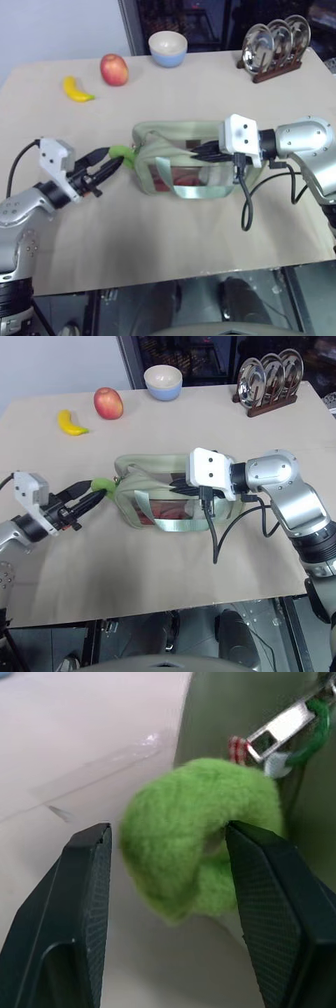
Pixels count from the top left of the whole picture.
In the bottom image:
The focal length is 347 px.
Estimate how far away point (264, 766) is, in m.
0.106
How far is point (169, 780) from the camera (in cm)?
9.2
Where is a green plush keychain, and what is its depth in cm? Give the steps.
Location: (202, 837)
Endpoints: (148, 906), (242, 765)
Size in pixels = √((242 − 148)² + (906 − 765)²) = 169 px
Real size ≈ 4.9 cm
Distance = focal length × real size / size in pixels = 347 × 4.9 / 169 = 10.1 cm
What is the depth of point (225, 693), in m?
0.116
